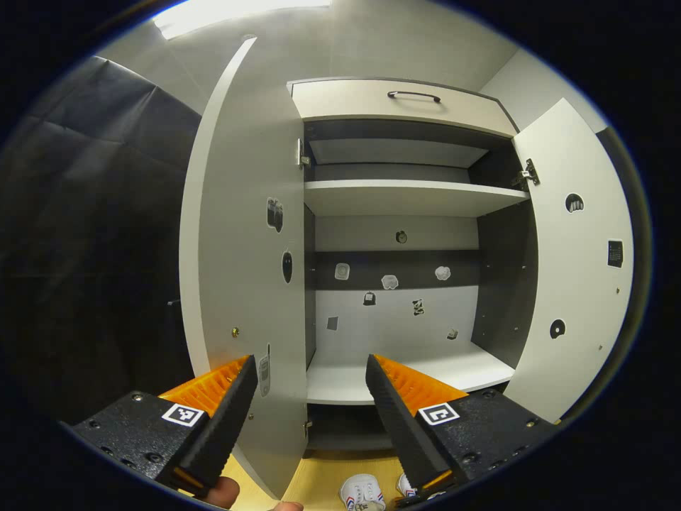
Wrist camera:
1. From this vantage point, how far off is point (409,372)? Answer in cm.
11.0 cm.
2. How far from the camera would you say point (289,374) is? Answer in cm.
25.7 cm.
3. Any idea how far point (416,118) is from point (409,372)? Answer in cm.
45.6 cm.
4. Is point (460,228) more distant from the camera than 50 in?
No.
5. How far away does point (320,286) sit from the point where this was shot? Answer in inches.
22.8 in.
